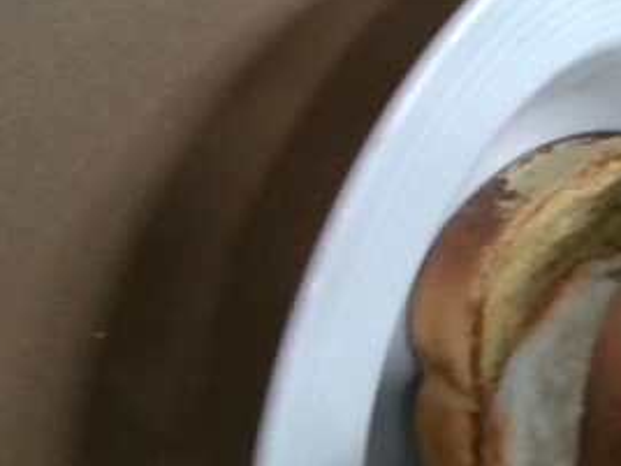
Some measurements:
Query: From the camera, how far is the plate at (436, 191)?
Result: Approximately 152mm.
Query: From where this photo was taken, how far away is point (133, 26)?
Result: Approximately 146mm.
Query: Point (348, 38) is how far from the camera?
Result: Approximately 175mm.
Query: Tell me the distance from the viewpoint to point (31, 93).
Result: Approximately 138mm.
